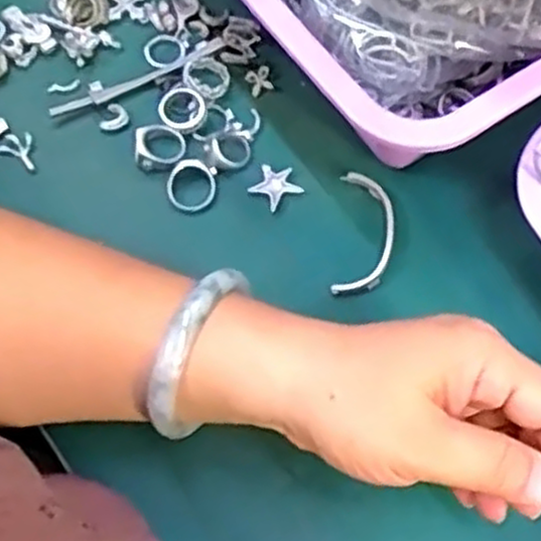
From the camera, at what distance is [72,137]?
0.41 metres

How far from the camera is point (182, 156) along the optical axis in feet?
1.31

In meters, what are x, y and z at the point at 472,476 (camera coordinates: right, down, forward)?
(0.070, 0.070, 0.265)

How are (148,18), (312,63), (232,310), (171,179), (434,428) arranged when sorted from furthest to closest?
(148,18), (171,179), (312,63), (232,310), (434,428)

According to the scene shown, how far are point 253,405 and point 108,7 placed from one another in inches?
10.09

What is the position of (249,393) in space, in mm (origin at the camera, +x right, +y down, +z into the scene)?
(-6, 43, 283)

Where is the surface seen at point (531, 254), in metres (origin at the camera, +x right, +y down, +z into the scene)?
(0.132, -0.008, 0.382)

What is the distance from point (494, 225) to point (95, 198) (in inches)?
7.84

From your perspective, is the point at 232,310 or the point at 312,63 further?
the point at 312,63

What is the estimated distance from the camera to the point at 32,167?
405 mm

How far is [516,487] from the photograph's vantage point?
264 millimetres

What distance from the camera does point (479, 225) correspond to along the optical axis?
0.39m

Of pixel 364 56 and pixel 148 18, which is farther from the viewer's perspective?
pixel 148 18

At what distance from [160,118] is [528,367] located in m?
0.23

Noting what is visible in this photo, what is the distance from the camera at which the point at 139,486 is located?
13.51 inches

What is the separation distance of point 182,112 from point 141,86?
0.093ft

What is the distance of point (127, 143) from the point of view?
0.41m

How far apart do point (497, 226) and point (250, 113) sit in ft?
0.47

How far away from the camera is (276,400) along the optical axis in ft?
0.92

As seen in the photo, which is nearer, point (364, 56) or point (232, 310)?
point (232, 310)

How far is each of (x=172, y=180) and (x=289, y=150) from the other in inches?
2.46

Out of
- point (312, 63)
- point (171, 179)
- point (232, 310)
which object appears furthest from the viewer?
point (171, 179)

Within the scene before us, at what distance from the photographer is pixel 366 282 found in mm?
372
